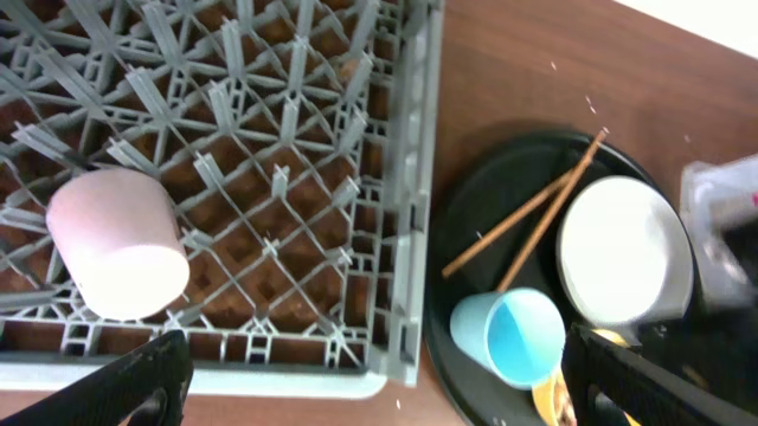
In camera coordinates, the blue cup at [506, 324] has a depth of 36.3 cm.
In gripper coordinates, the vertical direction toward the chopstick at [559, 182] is down.
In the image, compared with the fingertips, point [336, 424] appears lower.
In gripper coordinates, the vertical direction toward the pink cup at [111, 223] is down.
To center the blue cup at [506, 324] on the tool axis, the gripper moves 11.9 cm right and 18.2 cm down.
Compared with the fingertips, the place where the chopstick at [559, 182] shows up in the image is higher.
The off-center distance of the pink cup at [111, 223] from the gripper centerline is 16.2 cm left.
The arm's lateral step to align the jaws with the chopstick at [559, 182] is 20.5 cm right.
